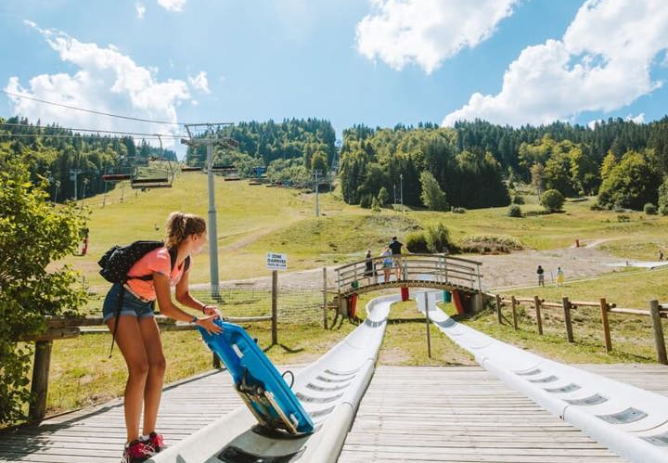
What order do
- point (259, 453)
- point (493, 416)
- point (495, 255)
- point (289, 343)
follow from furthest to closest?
1. point (495, 255)
2. point (289, 343)
3. point (493, 416)
4. point (259, 453)

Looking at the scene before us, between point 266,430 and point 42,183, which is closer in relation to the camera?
point 266,430

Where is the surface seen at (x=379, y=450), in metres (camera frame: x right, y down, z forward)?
(0.36, 1.72, 3.40)

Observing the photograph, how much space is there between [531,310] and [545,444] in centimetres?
1631

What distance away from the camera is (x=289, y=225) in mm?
60348

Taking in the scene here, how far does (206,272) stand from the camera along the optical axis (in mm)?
35112

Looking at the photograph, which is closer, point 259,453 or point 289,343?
point 259,453

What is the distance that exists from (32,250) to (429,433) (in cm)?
452

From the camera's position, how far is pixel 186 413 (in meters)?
5.23

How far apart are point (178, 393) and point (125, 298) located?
11.9ft

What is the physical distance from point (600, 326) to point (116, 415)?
51.0 ft

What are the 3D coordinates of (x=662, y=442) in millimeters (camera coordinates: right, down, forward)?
(2684, 1721, 3546)

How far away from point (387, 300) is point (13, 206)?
77.2ft

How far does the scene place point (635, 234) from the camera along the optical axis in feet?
210

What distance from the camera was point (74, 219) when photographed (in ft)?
17.0

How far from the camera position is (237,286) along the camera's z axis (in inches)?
1065

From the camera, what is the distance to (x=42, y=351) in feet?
17.0

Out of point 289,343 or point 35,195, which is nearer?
point 35,195

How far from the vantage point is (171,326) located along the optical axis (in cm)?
756

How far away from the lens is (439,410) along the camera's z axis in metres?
4.81

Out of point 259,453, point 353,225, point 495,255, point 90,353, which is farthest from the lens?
point 353,225

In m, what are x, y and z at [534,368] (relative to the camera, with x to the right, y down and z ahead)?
(3.67, 2.51, 7.91)

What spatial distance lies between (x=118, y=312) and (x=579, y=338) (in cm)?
1363
